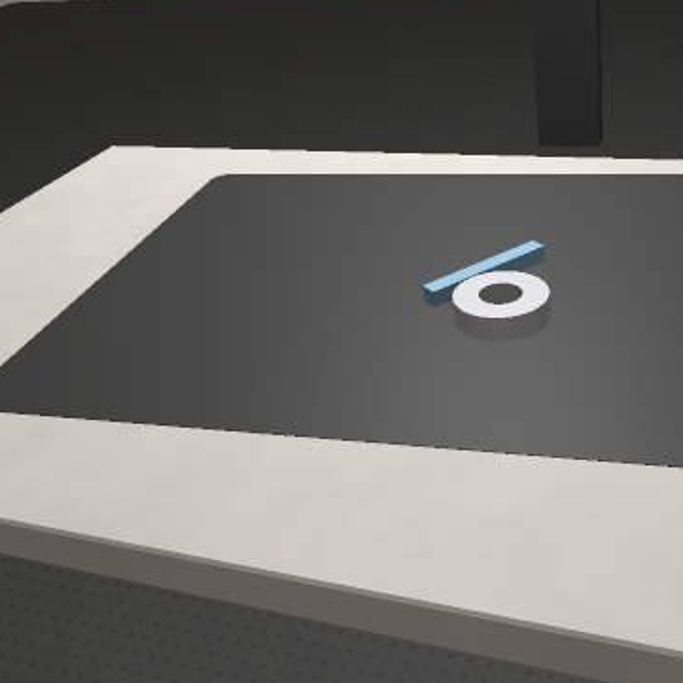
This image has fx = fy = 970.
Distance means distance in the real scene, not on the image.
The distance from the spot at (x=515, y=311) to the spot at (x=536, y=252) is 10.9 cm.
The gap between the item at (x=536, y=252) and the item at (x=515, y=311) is 1.1 cm.
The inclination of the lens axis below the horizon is 30 deg.
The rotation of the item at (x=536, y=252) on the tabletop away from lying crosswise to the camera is 30 deg.
